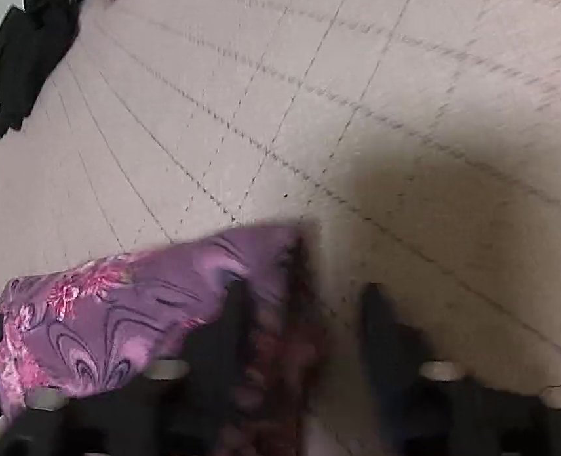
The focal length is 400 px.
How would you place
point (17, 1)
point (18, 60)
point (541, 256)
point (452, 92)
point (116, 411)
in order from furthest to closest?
1. point (17, 1)
2. point (18, 60)
3. point (452, 92)
4. point (541, 256)
5. point (116, 411)

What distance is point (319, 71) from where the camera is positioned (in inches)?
6.44

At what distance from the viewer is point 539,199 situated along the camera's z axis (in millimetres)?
96

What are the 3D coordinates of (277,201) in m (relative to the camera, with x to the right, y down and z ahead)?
(-0.001, -0.011, 0.163)

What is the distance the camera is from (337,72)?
0.156m

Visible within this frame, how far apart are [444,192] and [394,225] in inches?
0.77

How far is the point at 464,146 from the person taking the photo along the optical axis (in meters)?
0.114

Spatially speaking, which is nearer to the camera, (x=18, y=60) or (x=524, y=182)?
(x=524, y=182)

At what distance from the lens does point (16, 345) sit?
0.171 meters

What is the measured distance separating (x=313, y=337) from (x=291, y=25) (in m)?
0.147

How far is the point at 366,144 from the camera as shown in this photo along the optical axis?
0.140m

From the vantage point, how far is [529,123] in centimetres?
10.0

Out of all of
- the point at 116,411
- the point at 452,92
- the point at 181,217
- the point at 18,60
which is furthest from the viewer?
the point at 18,60

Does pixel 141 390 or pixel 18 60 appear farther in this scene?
pixel 18 60

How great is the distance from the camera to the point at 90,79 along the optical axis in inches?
15.01

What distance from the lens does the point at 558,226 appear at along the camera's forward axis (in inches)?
3.57

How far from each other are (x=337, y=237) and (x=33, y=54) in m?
0.530

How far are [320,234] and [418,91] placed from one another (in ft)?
0.205

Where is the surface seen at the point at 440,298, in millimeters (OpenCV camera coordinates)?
(47, 22, 112)

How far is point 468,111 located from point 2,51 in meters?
0.627

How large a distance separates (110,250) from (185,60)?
0.135 meters

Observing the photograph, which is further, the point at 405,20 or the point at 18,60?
the point at 18,60

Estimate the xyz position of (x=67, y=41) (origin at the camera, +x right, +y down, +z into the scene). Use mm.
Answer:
(-296, -245, 448)
